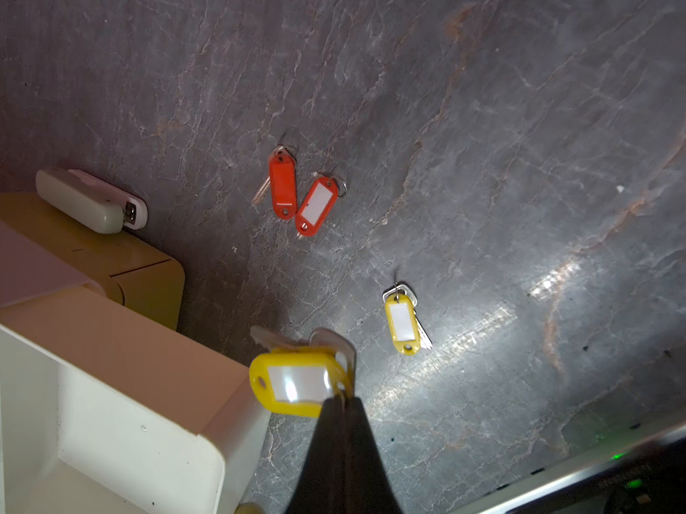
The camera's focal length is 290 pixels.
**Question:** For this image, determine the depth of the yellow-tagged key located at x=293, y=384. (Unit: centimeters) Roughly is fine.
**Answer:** 10 centimeters.

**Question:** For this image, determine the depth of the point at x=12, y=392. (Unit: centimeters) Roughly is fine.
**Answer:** 18 centimeters.

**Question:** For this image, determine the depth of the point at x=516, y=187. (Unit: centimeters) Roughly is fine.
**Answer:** 19 centimeters.

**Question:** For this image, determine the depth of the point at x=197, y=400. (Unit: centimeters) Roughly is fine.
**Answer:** 16 centimeters.

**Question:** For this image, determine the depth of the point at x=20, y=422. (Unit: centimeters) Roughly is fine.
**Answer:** 20 centimeters.

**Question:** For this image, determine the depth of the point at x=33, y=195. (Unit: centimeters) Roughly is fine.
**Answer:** 29 centimeters.

